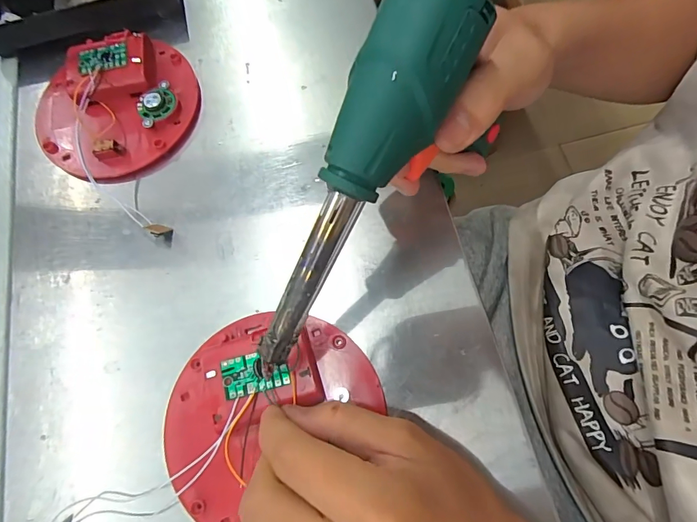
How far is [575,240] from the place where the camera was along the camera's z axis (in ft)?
1.091

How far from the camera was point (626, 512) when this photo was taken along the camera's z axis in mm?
272

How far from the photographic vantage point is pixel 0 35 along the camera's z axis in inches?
13.01

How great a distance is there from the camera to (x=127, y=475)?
0.232m

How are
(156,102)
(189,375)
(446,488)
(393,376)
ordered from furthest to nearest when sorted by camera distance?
(393,376)
(156,102)
(189,375)
(446,488)

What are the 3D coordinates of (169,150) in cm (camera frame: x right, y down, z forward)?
(-13.1, -8.1, 29.7)

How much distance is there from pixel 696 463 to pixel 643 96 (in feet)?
0.919

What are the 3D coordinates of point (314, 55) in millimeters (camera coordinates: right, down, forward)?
(-26, -157, 310)

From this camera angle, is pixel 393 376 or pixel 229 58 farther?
pixel 393 376

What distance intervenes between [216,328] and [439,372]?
31.2 centimetres

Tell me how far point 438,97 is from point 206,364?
0.180 m

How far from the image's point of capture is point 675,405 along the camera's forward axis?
252 millimetres

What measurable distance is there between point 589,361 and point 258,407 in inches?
9.23

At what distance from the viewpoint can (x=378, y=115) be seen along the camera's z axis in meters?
0.153

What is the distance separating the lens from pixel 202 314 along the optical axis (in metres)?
0.257

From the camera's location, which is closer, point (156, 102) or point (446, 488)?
point (446, 488)

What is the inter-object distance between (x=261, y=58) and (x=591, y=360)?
0.335 m

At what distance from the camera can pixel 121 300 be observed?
26.5 cm

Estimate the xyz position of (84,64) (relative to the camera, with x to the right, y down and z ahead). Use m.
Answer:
(-0.196, -0.146, 0.302)

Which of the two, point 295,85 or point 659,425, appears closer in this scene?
point 659,425

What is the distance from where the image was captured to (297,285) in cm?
17.7

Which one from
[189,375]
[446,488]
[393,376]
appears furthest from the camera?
[393,376]

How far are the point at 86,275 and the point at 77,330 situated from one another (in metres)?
0.037
